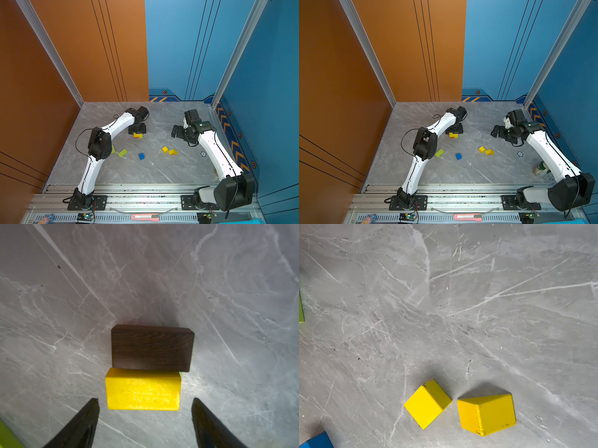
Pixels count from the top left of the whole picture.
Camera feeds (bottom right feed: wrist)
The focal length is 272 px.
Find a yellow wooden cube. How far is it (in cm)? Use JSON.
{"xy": [427, 403], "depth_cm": 25.6}
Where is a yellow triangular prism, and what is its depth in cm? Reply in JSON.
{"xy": [486, 414], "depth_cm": 24.4}
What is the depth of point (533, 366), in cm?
25.0
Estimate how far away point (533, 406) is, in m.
0.253
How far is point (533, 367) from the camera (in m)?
0.250
